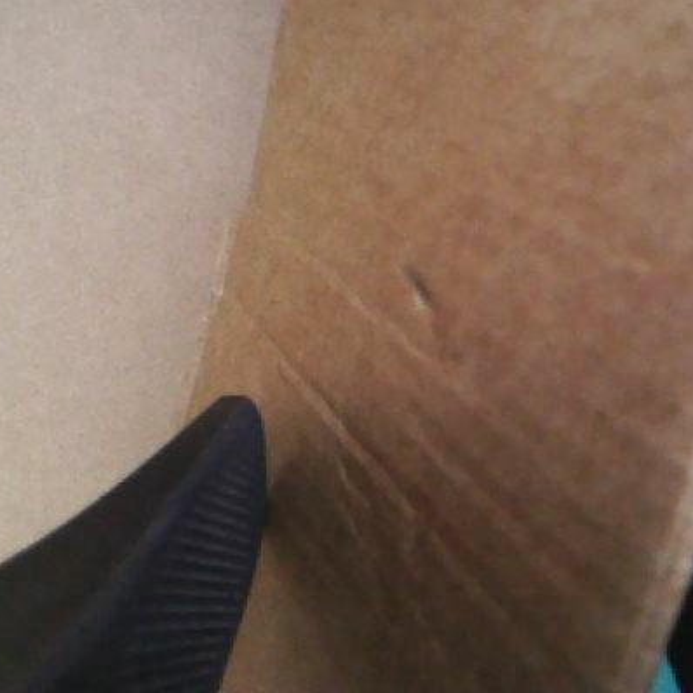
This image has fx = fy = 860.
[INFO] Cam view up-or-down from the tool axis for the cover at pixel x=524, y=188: up
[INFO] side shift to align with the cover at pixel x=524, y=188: right by 0.007 meters
